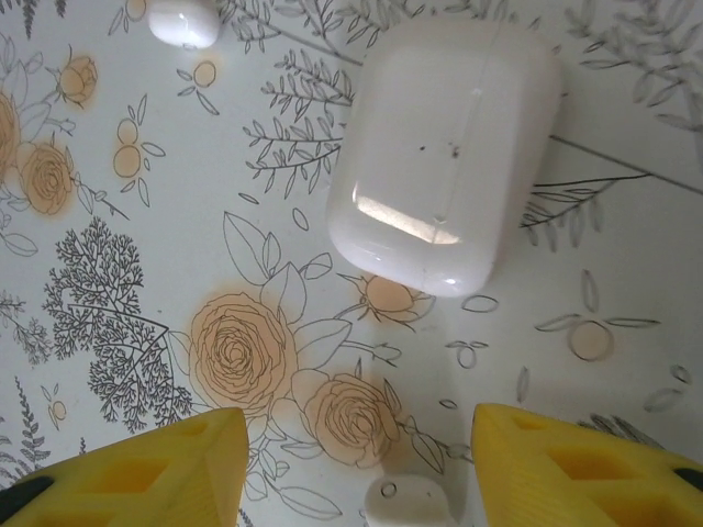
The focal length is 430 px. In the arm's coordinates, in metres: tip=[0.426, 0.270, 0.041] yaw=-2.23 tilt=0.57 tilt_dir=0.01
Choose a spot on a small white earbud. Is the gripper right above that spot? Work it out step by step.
Small white earbud: at (404, 507)
Going straight down, the gripper lands at: (392, 393)
Offset right in the image ~ 0.006 m
Offset up in the image ~ -0.024 m
Image right, in the arm's axes = (cos(yaw), sin(yaw)) = (cos(-2.23), sin(-2.23)) = (-0.612, -0.790)
Image up, in the arm's axes = (-sin(yaw), cos(yaw)) = (0.790, -0.612)
Move = offset right * image right + offset up * image up = 0.006 * (-0.612, -0.790) + (-0.024) * (0.790, -0.612) = (-0.023, 0.010) m
New position = tip + move = (0.426, 0.270) + (-0.023, 0.010) = (0.403, 0.280) m
Distance to move = sqrt((-0.023)**2 + 0.010**2) = 0.025 m
Lined up (within 0.02 m)? 0.025 >= 0.02, so no
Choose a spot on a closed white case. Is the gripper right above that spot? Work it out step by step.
Closed white case: at (445, 155)
Going straight down, the gripper lands at: (392, 393)
Offset right in the image ~ 0.019 m
Offset up in the image ~ 0.058 m
Image right, in the arm's axes = (cos(yaw), sin(yaw)) = (cos(-2.23), sin(-2.23)) = (-0.612, -0.790)
Image up, in the arm's axes = (-sin(yaw), cos(yaw)) = (0.790, -0.612)
Move = offset right * image right + offset up * image up = 0.019 * (-0.612, -0.790) + 0.058 * (0.790, -0.612) = (0.034, -0.051) m
New position = tip + move = (0.426, 0.270) + (0.034, -0.051) = (0.460, 0.219) m
Distance to move = sqrt(0.034**2 + (-0.051)**2) = 0.061 m
Lined up (within 0.02 m)? 0.061 >= 0.02, so no
